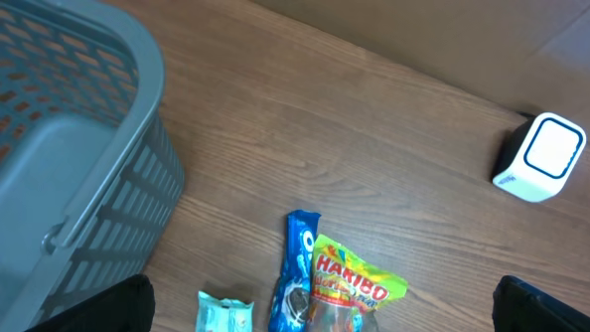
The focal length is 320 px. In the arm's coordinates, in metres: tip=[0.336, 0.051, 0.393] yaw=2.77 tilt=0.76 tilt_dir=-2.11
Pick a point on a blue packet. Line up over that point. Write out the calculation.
Blue packet: pixel (290, 304)
Going straight down, the gripper lands at: (276, 280)
Offset right in the picture ~ 0.019 m
Offset up in the picture ~ -0.032 m
Picture right, in the arm's axes = (cos(yaw), sin(yaw)) = (cos(2.77), sin(2.77)) = (-0.932, 0.363)
Picture up, in the arm's axes = (-sin(yaw), cos(yaw)) = (-0.363, -0.932)
Move = offset right * picture right + offset up * picture up = 0.019 * (-0.932, 0.363) + (-0.032) * (-0.363, -0.932) = (-0.006, 0.037) m
Target = tip + move = (0.336, 0.051) + (-0.006, 0.037) = (0.330, 0.088) m
Distance to move = sqrt((-0.006)**2 + 0.037**2) = 0.037 m
Lined up already (within 0.02 m)? 0.037 >= 0.02, so no
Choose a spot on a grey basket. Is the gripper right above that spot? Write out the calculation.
Grey basket: pixel (91, 170)
Going straight down, the gripper lands at: (276, 280)
Offset right in the picture ~ -0.138 m
Offset up in the picture ~ 0.074 m
Picture right, in the arm's axes = (cos(yaw), sin(yaw)) = (cos(2.77), sin(2.77)) = (-0.932, 0.363)
Picture up, in the arm's axes = (-sin(yaw), cos(yaw)) = (-0.363, -0.932)
Move = offset right * picture right + offset up * picture up = -0.138 * (-0.932, 0.363) + 0.074 * (-0.363, -0.932) = (0.102, -0.119) m
Target = tip + move = (0.336, 0.051) + (0.102, -0.119) = (0.438, -0.068) m
Distance to move = sqrt(0.102**2 + (-0.119)**2) = 0.157 m
Lined up (within 0.02 m)? 0.157 >= 0.02, so no
